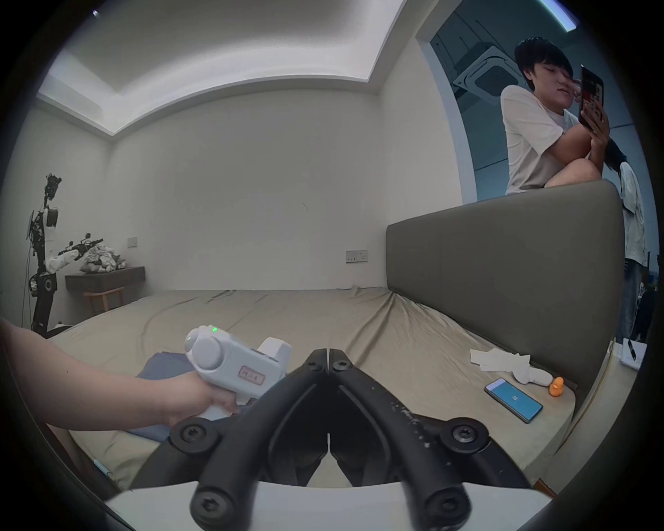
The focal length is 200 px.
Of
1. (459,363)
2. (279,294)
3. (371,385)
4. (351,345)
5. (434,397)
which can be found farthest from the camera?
(279,294)

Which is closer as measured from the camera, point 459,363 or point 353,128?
point 459,363

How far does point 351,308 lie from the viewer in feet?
3.359

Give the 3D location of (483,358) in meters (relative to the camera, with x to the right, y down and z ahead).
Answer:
(0.455, 0.279, 0.433)

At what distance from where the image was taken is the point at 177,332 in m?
0.647

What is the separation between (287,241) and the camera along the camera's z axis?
1.450 meters

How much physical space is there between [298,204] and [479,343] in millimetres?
1395

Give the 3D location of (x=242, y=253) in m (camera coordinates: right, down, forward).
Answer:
(-0.694, -0.099, 1.416)

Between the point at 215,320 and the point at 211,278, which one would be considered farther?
the point at 211,278

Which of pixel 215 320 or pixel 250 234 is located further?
pixel 250 234

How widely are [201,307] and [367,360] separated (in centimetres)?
99.6

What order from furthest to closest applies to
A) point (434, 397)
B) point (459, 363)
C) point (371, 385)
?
point (459, 363)
point (434, 397)
point (371, 385)

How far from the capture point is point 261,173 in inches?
53.73

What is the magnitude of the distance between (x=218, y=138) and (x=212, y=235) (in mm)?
870

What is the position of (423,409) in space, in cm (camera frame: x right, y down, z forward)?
(19.4, 30.5, 31.5)

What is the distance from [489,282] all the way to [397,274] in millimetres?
797

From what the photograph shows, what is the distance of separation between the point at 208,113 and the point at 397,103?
65.25 inches

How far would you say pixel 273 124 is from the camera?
4.339 feet

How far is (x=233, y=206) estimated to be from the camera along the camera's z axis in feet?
4.489

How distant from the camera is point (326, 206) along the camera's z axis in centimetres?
145.4

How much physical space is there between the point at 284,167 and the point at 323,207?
44.9cm

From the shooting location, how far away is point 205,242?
4.487 feet

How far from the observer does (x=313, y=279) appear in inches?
59.24
